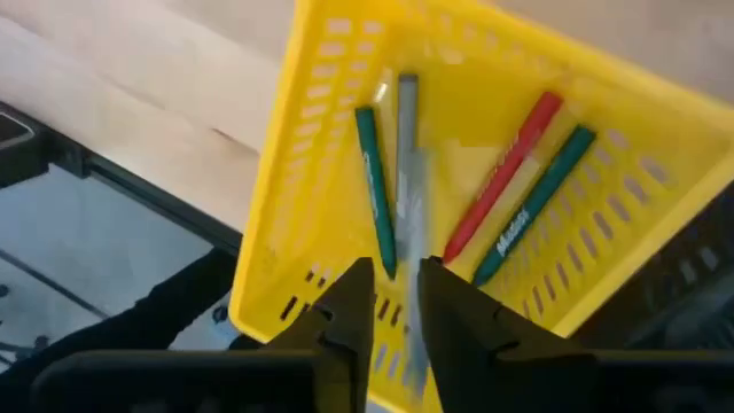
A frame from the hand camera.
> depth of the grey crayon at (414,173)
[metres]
Approximately 0.164m
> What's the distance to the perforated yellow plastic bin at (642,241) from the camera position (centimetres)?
Approximately 9.7cm
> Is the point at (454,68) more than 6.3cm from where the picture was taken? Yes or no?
Yes
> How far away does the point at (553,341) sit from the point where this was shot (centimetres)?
Approximately 6.1cm
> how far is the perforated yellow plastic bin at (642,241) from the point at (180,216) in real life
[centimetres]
Approximately 22.9cm
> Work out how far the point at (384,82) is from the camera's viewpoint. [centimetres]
Approximately 15.4cm
